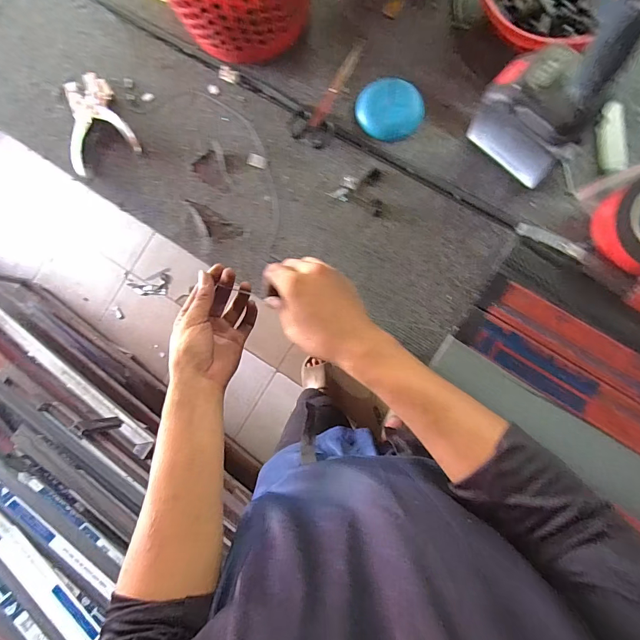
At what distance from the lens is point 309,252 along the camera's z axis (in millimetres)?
524

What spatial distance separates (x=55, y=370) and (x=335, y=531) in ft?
3.676

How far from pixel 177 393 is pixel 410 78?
0.510 metres

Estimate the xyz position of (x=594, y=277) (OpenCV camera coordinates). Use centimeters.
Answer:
(33.2, -5.2, 44.4)

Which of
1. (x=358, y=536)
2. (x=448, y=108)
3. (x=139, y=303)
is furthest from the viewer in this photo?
(x=139, y=303)

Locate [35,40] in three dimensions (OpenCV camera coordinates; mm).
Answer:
(-466, -459, 615)

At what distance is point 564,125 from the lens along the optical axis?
0.369m

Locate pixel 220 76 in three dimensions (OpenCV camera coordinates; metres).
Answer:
(-0.149, -0.364, 0.557)

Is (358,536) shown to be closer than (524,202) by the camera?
Yes

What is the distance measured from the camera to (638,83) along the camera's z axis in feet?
1.593

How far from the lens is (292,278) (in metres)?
0.378

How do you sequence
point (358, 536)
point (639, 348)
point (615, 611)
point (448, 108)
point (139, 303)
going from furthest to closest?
point (139, 303)
point (448, 108)
point (639, 348)
point (358, 536)
point (615, 611)

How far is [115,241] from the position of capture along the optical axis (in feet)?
5.864

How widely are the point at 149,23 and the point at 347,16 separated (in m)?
0.312

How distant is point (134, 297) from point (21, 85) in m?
1.183

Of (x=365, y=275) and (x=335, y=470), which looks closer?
(x=335, y=470)

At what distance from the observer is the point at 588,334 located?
440 mm

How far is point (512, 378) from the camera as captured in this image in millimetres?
457

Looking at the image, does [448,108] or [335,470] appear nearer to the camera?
[335,470]

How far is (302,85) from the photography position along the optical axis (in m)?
0.529

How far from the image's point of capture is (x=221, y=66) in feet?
1.834

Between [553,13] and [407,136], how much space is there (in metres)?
0.210

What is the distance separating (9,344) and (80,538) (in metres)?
0.755
